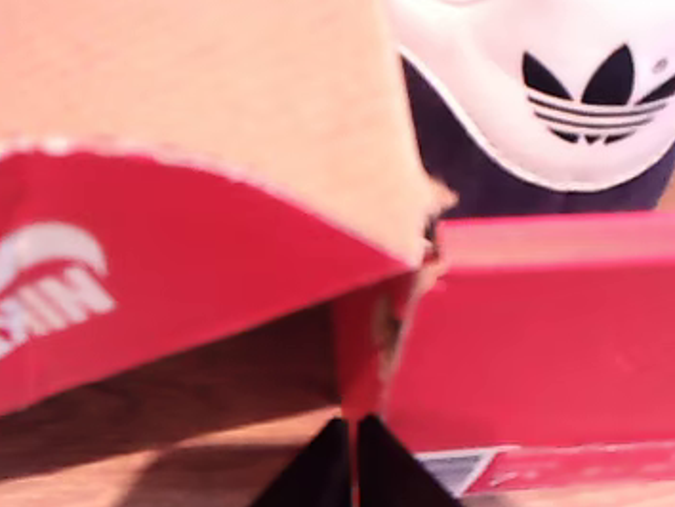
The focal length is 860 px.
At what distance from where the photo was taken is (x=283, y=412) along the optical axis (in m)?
0.197

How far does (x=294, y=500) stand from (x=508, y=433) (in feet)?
0.176

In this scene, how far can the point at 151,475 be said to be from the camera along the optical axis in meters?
0.187

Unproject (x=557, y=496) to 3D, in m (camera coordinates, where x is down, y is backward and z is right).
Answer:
(0.054, -0.191, 0.049)

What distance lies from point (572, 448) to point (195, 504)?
0.081m

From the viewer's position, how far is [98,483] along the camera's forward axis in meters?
0.185

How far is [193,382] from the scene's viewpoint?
0.198 m

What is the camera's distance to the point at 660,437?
159 mm

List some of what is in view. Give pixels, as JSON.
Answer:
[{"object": "box wall", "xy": [653, 332]}]

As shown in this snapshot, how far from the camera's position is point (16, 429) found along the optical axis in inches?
7.43

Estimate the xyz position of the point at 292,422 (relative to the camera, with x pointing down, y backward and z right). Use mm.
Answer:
(39, -196, -10)

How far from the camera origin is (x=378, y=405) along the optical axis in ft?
0.409

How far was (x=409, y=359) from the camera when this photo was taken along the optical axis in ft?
0.355

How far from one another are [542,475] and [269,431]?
6.0 centimetres
